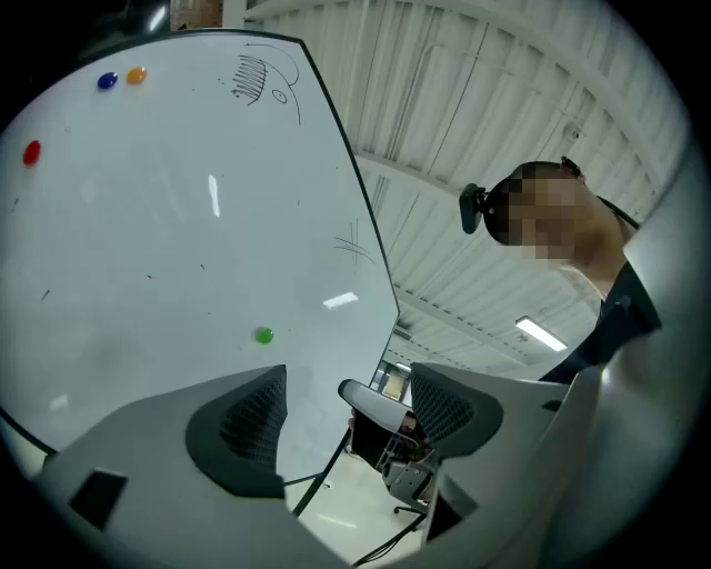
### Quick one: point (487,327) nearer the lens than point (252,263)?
No

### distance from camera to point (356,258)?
Approx. 51 centimeters

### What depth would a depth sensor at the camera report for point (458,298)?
Approx. 226 centimeters

